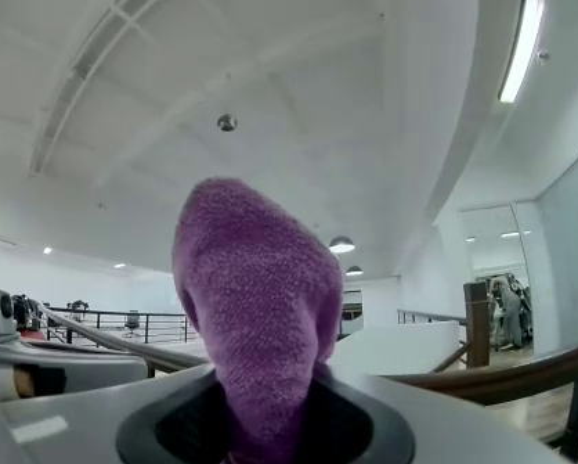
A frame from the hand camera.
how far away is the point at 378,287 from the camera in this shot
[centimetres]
About 706.7 centimetres.
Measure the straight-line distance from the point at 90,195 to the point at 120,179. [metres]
About 0.966 metres.
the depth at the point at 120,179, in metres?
About 3.347 metres.
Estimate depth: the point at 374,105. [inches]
About 103.8 inches.
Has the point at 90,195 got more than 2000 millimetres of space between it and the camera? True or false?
True.
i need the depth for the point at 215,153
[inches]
About 129.6 inches.
